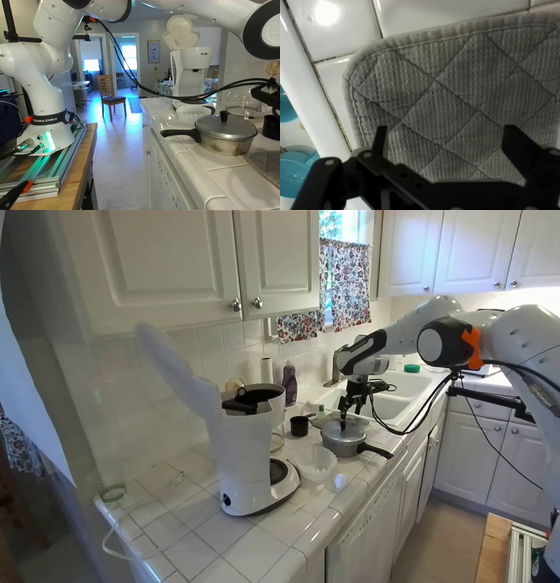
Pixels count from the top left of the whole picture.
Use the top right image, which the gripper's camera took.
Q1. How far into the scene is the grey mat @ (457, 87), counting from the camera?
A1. 0.172m

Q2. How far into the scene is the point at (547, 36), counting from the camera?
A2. 0.165m

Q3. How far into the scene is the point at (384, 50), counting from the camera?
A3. 0.152m

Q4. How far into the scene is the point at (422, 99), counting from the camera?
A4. 0.172m

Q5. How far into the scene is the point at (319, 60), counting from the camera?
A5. 0.158m

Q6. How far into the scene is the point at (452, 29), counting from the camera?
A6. 0.154m

